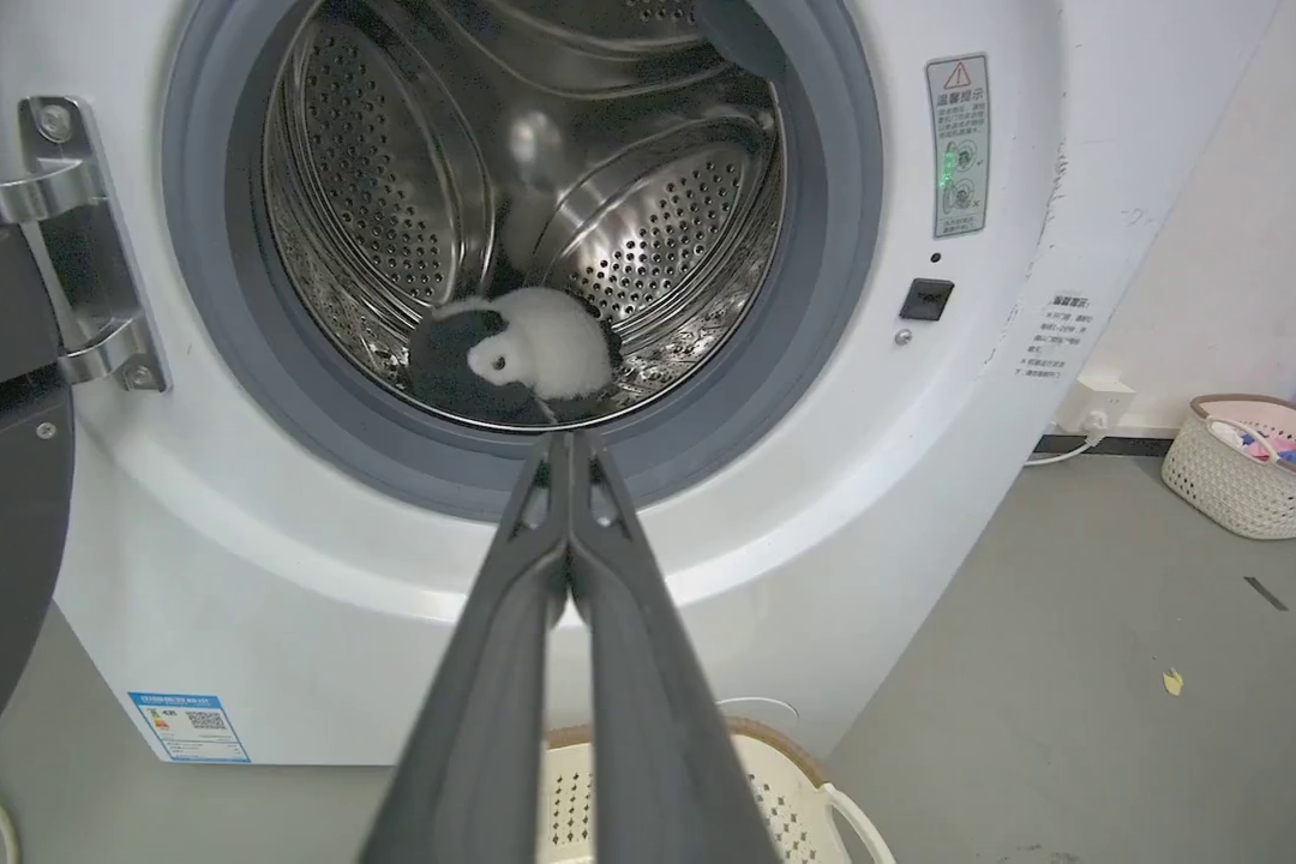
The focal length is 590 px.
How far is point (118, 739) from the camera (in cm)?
52.9
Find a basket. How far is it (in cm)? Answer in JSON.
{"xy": [798, 799], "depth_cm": 42.6}
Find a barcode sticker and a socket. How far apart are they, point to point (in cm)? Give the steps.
Barcode sticker: pixel (185, 718), depth ≈ 45.5 cm
Socket: pixel (1097, 397), depth ≈ 95.6 cm
Gap across the image ≈ 122.3 cm
Depth gap = 95.6 − 45.5 = 50.1 cm
Distance = √(gap across the image² + depth gap²) = √(122.3² + 50.1²) = 132.2 cm
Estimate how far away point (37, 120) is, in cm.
23.8
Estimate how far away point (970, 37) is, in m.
0.237
